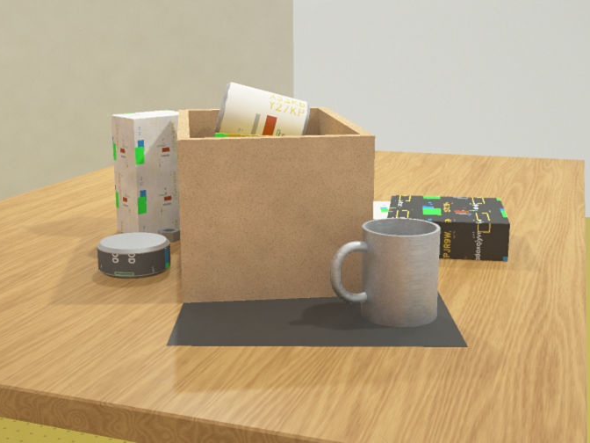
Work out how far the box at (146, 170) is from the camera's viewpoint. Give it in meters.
The box at (146, 170) sits about 1.095 m away.
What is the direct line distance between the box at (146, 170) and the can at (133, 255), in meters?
Estimated: 0.202 m.
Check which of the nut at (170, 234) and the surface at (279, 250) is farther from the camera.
Looks like the nut at (170, 234).
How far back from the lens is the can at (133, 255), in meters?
Roughly 0.923 m from the viewpoint.
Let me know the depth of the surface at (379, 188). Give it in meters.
The depth is 1.444 m.
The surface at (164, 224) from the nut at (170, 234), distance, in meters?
approx 0.048 m
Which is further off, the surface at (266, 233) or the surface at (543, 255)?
The surface at (543, 255) is the farther one.
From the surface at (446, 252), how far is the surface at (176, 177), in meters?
Around 0.381 m.
